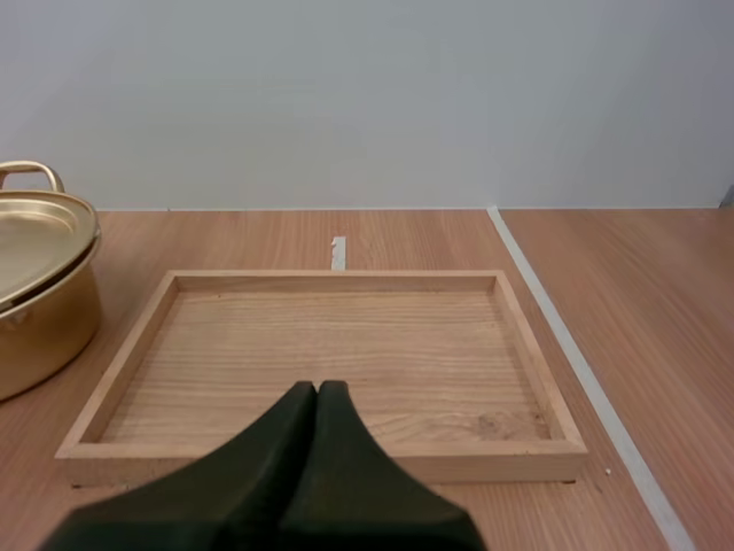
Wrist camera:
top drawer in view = nope
wooden tray pixel = (334, 278)
